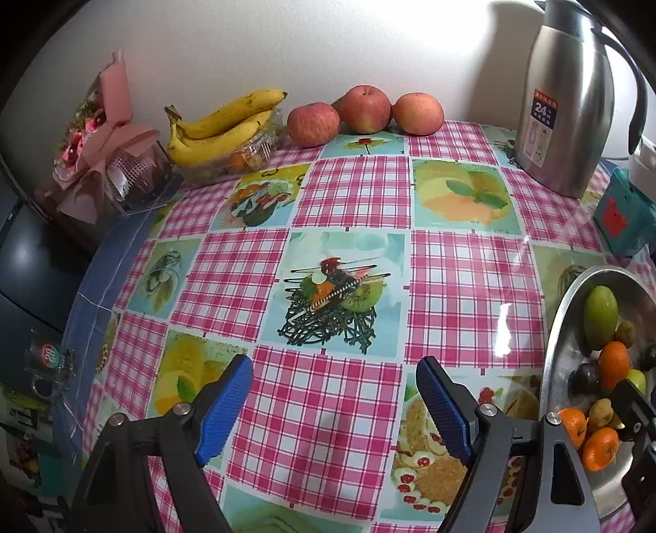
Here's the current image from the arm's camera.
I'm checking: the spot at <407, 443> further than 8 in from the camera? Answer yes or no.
no

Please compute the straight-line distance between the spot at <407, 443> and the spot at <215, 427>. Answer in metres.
A straight line from the spot at <407, 443> to the spot at <215, 427> would be 0.133 m long.

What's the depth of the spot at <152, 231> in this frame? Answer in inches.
The spot at <152, 231> has a depth from the camera of 13.5 in.

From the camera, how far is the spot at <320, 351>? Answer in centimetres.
In this image, the depth of the spot at <320, 351> is roughly 19.1 cm.

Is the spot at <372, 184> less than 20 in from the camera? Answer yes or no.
yes

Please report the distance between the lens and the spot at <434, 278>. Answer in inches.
Looking through the camera, the spot at <434, 278> is about 7.7 in away.

